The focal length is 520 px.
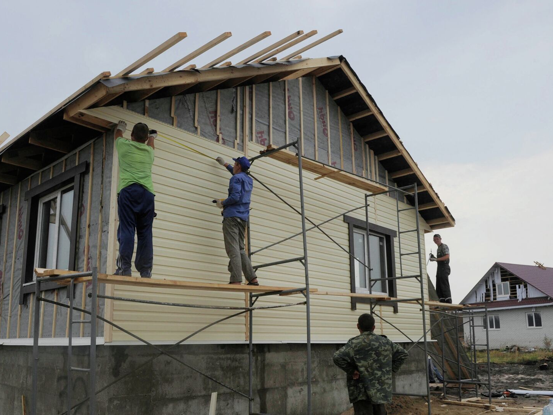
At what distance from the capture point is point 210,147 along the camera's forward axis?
27.4 feet

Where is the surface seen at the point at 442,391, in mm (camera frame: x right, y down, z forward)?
(4507, 4998, 14335)

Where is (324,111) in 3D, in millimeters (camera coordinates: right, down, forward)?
(1022, -2034, 11132)

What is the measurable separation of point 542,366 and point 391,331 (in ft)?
49.8

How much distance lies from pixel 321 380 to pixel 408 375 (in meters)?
3.28

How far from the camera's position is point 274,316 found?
8634mm

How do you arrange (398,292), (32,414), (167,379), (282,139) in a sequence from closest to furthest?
(32,414)
(167,379)
(282,139)
(398,292)

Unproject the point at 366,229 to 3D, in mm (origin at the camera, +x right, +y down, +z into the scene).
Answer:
(1993, 499, 11683)

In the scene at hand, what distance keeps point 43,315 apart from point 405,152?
8350mm

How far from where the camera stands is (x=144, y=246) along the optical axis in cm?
619

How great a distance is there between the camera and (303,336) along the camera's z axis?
914 cm

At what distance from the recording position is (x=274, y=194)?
833 cm

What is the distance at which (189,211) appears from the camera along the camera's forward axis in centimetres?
766

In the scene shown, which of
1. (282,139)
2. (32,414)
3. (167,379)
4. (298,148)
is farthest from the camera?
(282,139)

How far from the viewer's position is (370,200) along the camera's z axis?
1197cm

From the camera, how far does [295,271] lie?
9282mm

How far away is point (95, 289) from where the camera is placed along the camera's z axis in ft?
17.1

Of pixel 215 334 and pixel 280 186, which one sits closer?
pixel 215 334

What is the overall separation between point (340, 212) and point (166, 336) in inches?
204

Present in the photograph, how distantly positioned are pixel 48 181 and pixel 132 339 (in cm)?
321

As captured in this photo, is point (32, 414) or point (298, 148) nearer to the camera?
point (32, 414)

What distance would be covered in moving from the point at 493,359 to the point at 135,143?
27.8 metres

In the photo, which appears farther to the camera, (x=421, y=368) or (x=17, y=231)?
(x=421, y=368)
